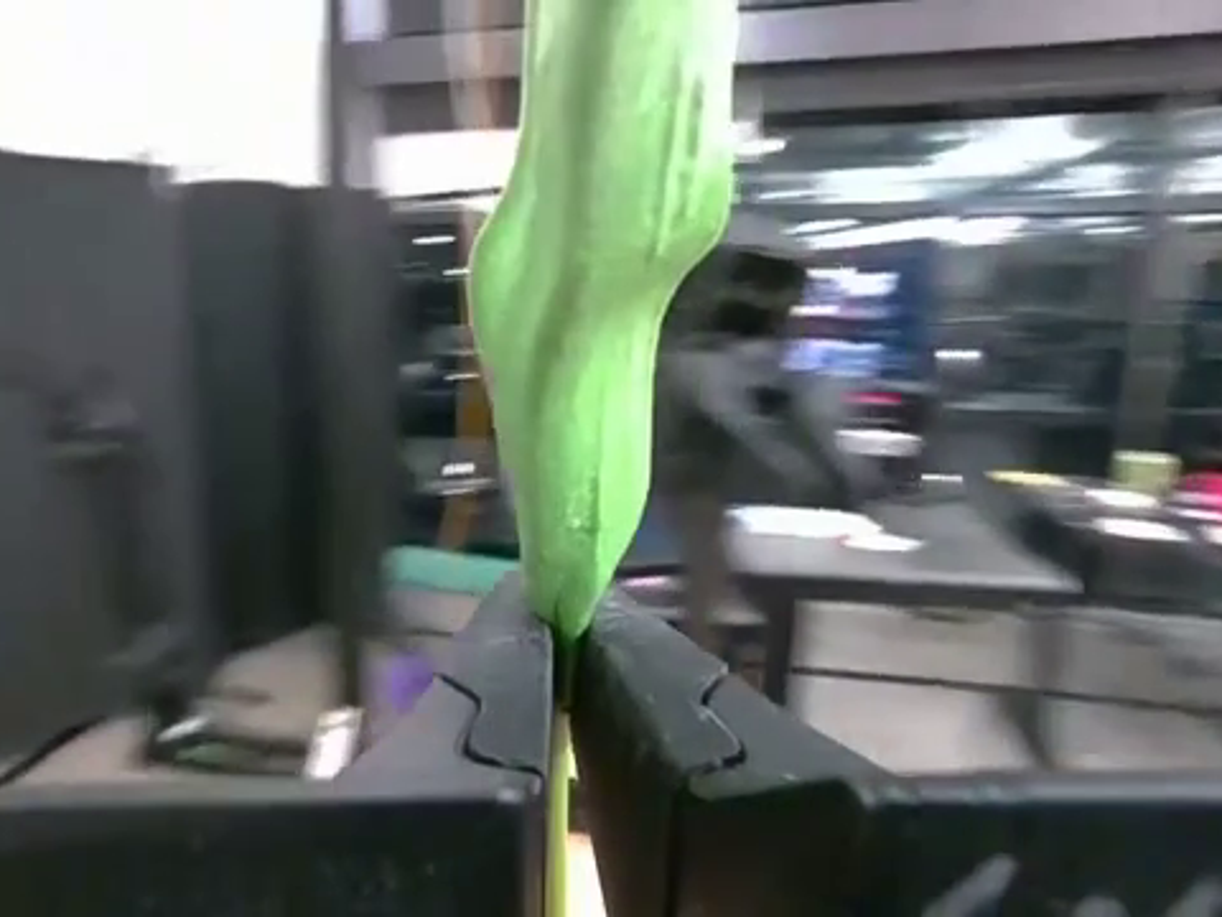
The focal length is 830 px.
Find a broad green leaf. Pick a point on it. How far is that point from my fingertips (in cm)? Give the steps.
Where the fingertips would meet: at (570, 600), depth ≈ 10.9 cm
Broad green leaf: at (607, 220), depth ≈ 8.3 cm
Forward = object depth - fingertip depth = 8.3 - 10.9 = -2.6 cm
Right of the fingertips ≈ 0.1 cm
Down from the fingertips ≈ -4.2 cm
Total distance = √(forward² + right² + down²) = √((-2.6)² + 0.1² + (-4.2)²) = 4.9 cm
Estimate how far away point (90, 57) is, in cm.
292.6
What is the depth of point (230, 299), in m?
2.815
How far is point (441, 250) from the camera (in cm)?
362.8
